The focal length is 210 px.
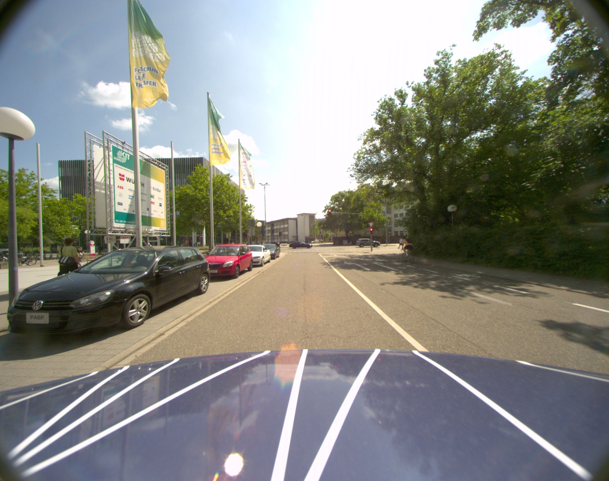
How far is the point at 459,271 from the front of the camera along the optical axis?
10.9m

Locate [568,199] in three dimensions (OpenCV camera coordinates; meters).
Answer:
(9.92, -1.63, 8.06)

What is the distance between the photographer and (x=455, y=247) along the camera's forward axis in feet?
45.4

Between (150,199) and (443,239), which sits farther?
(443,239)

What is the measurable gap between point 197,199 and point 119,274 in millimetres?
23809

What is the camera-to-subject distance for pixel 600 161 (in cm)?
663

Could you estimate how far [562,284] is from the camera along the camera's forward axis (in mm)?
7355

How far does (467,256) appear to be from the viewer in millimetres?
13036

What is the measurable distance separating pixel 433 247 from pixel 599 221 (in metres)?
8.12

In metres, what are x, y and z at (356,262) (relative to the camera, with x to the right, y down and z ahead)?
(3.85, 1.46, 16.15)

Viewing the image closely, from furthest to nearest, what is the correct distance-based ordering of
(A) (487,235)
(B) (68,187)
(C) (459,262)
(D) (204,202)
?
(B) (68,187) → (D) (204,202) → (C) (459,262) → (A) (487,235)

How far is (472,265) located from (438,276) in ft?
15.2

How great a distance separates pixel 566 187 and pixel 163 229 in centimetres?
1673

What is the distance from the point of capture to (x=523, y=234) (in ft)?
31.5

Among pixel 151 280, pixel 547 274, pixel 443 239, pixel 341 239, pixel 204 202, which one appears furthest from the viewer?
pixel 341 239

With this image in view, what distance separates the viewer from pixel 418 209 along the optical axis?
1835 centimetres

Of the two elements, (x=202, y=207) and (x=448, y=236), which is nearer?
(x=448, y=236)

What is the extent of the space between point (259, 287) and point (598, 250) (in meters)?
11.7

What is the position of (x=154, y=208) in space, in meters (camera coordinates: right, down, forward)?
(-7.01, -1.57, 9.88)

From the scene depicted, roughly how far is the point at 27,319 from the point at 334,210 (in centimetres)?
6359

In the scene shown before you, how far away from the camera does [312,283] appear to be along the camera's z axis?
27.8 feet

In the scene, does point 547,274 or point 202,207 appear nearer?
point 547,274

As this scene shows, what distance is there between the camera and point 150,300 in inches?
169
